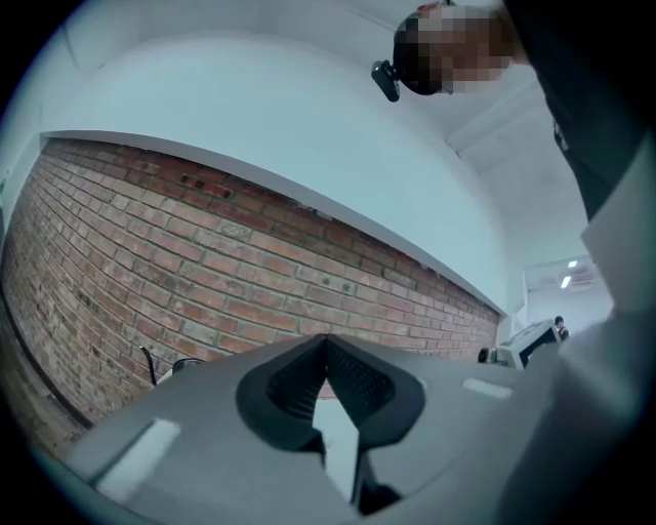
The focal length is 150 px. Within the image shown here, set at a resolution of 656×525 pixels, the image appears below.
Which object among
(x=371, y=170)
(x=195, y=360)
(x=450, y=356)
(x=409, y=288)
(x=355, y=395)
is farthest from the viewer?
(x=450, y=356)

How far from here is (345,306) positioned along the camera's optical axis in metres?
0.564

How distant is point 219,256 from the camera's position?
17.01 inches

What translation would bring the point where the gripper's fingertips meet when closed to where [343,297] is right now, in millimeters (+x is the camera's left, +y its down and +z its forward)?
(-56, 82, 455)

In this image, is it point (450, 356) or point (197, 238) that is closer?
point (197, 238)

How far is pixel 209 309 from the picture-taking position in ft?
1.300

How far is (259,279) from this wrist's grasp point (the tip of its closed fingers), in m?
0.421

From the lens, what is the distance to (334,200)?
452 millimetres

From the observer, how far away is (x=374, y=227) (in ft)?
1.757

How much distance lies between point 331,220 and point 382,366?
1.870ft

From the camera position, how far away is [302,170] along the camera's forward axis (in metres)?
0.426

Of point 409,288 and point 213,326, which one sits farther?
point 409,288

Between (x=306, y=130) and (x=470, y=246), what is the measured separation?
1.142 metres

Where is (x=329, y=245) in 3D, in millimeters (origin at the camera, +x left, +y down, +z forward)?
(-11, -59, 576)

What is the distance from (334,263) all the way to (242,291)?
0.330m

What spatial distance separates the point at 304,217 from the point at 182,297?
48.8cm

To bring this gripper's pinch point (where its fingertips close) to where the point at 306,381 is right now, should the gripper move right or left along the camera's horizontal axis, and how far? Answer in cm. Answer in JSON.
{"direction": "left", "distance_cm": 2.0}

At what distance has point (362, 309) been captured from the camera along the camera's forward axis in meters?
0.587

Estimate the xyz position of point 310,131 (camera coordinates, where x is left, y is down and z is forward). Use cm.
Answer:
(5.9, -46.5, 46.0)

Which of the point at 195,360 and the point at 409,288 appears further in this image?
the point at 409,288

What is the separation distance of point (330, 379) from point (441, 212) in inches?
35.92

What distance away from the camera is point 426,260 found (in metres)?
0.654

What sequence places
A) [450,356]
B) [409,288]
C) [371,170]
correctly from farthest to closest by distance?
[450,356], [409,288], [371,170]

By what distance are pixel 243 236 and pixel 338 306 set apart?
408mm

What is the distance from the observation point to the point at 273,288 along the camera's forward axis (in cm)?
48.0

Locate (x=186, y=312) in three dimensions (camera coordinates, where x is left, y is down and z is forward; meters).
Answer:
(0.428, 0.155, 0.365)

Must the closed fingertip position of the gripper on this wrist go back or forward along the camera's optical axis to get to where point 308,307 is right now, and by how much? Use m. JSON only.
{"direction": "forward", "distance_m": 0.402}
